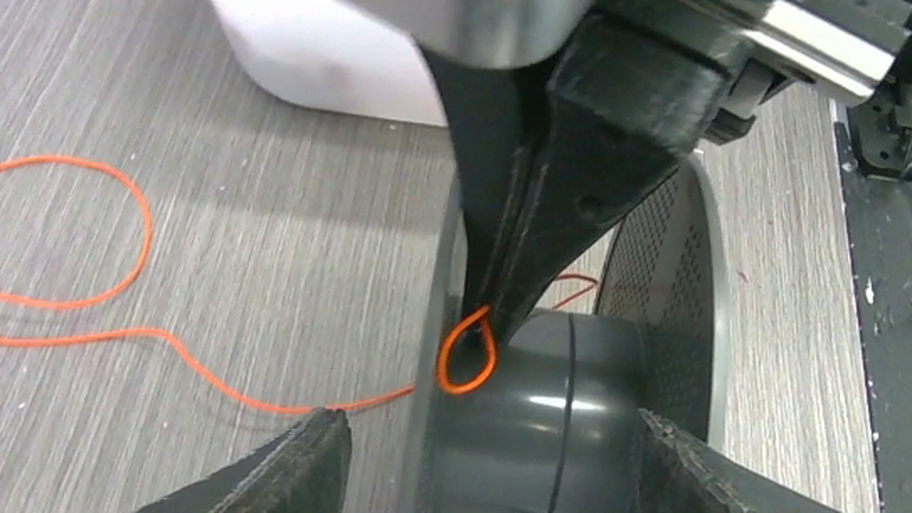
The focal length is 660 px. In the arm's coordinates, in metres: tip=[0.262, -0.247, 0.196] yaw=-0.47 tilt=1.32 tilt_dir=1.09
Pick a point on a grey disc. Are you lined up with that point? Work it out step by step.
Grey disc: at (665, 268)
Where the gripper would land if lowered straight down: (489, 427)
Error right in the picture: about 0.054 m
Error up in the picture: about 0.059 m
Picture right, in the arm's axes = (cos(yaw), sin(yaw)) = (cos(-0.47), sin(-0.47)) = (0.892, -0.453)
Picture up, in the arm's axes = (-sin(yaw), cos(yaw)) = (0.453, 0.892)
Move = error right * picture right + error up * picture up = 0.054 * (0.892, -0.453) + 0.059 * (0.453, 0.892) = (0.075, 0.028) m
Target = tip + move = (0.262, -0.247) + (0.075, 0.028) = (0.337, -0.219) m
Length of the move = sqrt(0.075^2 + 0.028^2) = 0.080 m
Lined up (within 0.02 m)? 0.080 >= 0.02, so no
